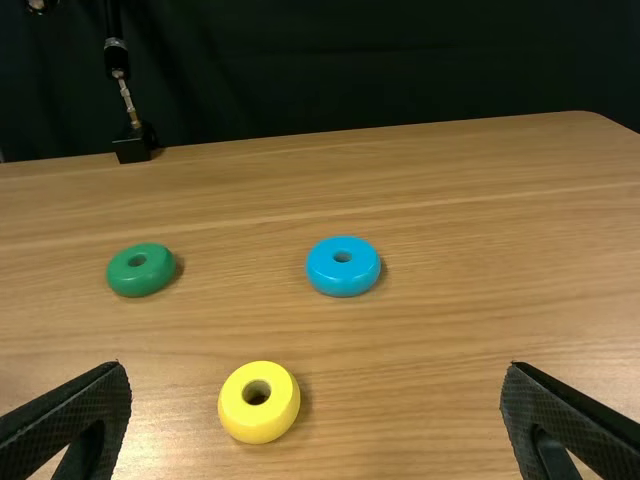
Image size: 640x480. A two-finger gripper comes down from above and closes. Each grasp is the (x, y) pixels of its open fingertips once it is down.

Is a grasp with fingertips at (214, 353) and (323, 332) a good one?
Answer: No

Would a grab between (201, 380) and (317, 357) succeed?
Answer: No

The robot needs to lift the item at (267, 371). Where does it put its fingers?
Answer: [[204, 430], [315, 389]]

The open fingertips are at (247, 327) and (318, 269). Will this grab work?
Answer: No

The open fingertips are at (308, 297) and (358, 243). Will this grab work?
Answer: Yes

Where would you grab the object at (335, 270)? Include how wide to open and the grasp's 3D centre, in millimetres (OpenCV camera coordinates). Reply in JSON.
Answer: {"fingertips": [[295, 273], [392, 271]], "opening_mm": 83, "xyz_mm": [26, 26, 333]}

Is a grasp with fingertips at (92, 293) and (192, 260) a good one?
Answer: Yes

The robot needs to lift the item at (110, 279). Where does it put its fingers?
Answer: [[97, 293], [186, 257]]

